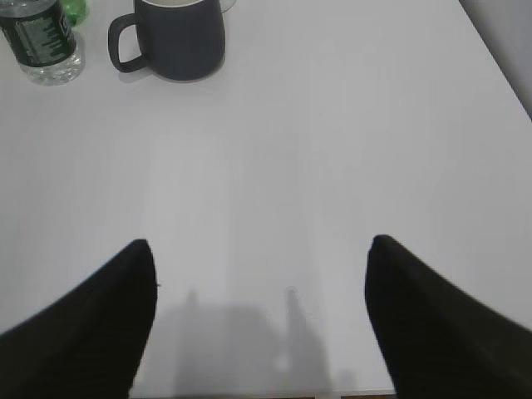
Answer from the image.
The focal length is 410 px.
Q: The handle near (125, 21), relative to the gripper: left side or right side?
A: left
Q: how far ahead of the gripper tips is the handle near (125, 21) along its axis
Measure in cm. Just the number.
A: 30.3
